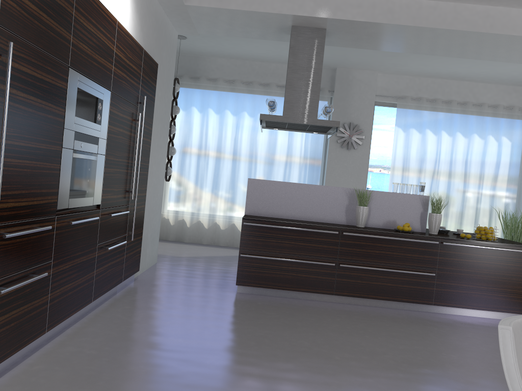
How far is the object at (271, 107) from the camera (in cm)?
567.9
